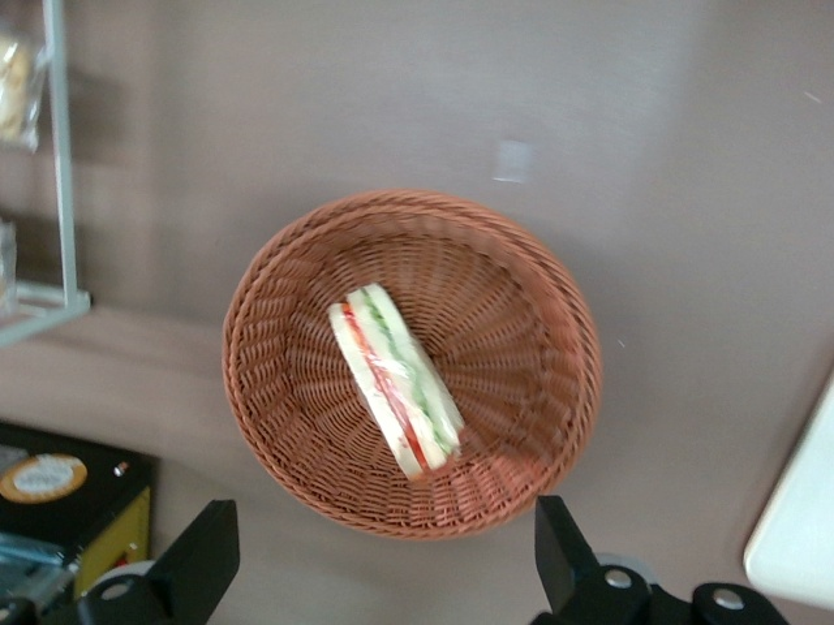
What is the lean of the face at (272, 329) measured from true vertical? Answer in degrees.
28
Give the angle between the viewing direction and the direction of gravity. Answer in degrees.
17
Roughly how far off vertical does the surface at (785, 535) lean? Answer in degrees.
89
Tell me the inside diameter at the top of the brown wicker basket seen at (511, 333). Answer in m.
0.274
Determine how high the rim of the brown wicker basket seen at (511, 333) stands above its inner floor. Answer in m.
0.045
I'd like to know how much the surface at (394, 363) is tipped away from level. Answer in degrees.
48
